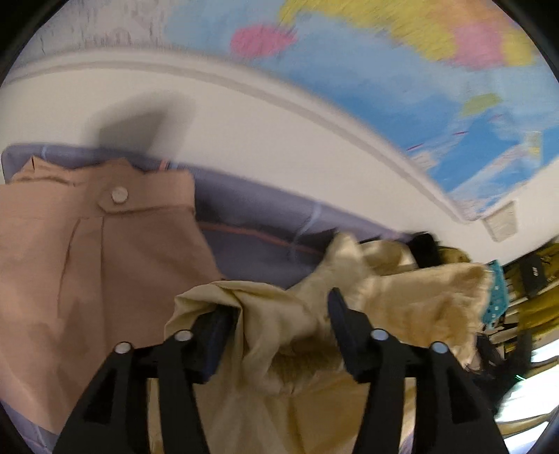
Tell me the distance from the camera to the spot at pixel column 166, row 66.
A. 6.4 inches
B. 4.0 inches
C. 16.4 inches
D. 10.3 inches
B
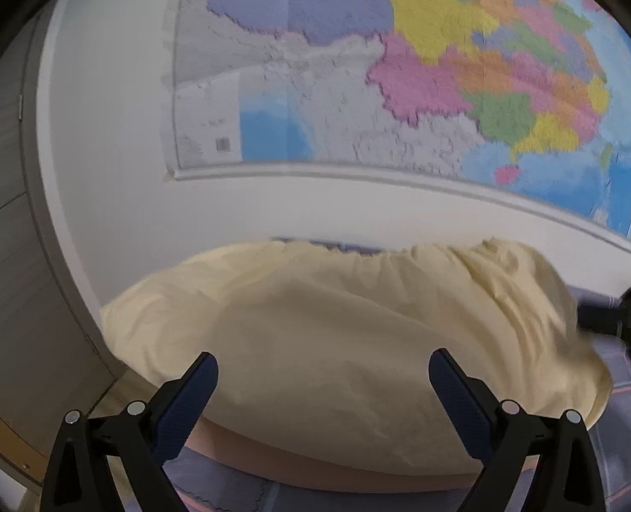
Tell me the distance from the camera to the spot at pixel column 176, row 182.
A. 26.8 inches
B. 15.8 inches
B
